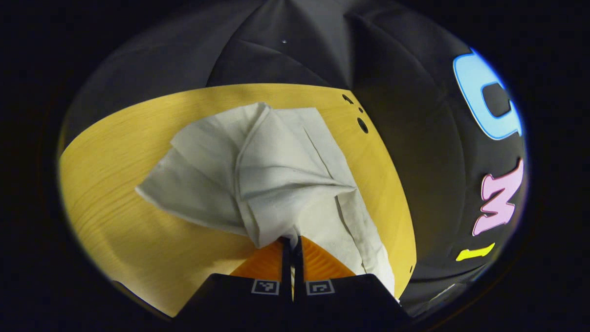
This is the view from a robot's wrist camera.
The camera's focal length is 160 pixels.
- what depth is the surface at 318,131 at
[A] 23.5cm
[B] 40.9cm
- [A] 23.5cm
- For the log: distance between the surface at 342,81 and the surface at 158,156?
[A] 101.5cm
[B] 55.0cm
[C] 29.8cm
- [B] 55.0cm
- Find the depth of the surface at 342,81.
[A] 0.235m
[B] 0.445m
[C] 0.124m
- [B] 0.445m
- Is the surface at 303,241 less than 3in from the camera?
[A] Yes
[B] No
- [B] No
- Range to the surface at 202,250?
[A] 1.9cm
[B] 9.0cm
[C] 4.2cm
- [B] 9.0cm
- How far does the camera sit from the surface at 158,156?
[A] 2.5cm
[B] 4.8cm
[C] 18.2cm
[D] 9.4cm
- [D] 9.4cm
